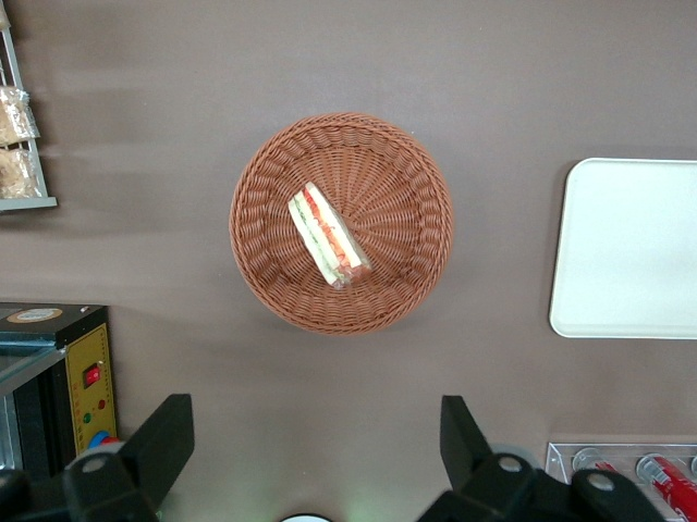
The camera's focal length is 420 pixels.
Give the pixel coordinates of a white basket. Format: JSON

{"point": null}

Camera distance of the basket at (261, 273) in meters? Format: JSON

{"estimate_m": 0.588}

